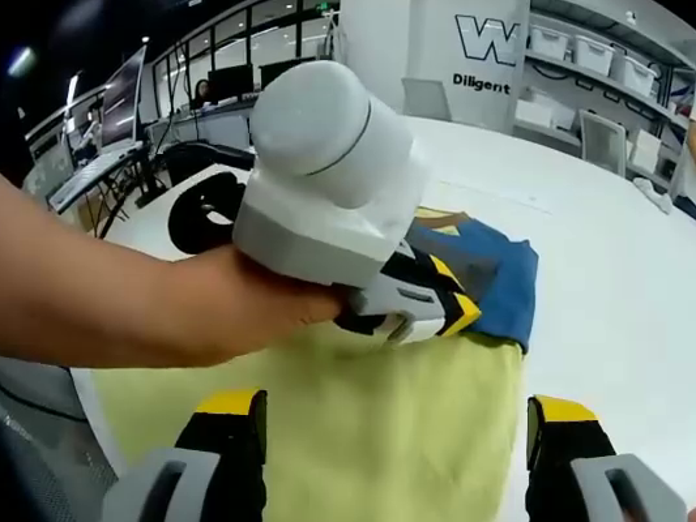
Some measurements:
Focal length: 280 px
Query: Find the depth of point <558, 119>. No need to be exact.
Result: Looks like 144 cm.
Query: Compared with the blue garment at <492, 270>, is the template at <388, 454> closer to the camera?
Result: yes
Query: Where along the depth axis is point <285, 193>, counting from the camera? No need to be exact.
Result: Estimated at 8 cm.
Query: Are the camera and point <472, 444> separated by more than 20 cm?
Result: no
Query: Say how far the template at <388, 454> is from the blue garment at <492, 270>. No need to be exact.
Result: 19 cm or so.
